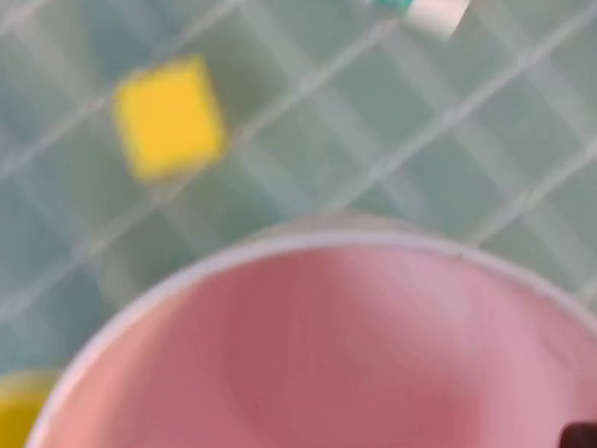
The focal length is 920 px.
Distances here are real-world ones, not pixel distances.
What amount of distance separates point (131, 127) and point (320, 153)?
0.079m

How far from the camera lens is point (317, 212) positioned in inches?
15.12

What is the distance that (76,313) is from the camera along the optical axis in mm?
379

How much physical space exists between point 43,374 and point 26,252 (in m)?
0.051

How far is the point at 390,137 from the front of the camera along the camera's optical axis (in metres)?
0.389

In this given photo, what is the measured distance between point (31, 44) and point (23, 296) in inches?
4.15

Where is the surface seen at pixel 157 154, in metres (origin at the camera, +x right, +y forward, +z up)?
(-0.056, 0.364, 0.028)

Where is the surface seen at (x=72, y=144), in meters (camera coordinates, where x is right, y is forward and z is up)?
(-0.094, 0.379, 0.033)

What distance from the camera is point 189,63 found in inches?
15.24

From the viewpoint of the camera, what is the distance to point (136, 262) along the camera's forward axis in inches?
14.98

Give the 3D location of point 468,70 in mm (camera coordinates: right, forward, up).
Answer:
(72, 397, 65)

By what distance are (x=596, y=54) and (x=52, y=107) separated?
0.233 metres

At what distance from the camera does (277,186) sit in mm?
384

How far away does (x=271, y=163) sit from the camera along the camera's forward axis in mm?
385

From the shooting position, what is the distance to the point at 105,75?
0.384 metres

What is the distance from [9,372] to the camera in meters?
0.378

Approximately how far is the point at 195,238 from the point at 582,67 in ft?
0.597

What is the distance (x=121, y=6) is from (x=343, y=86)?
0.329 feet
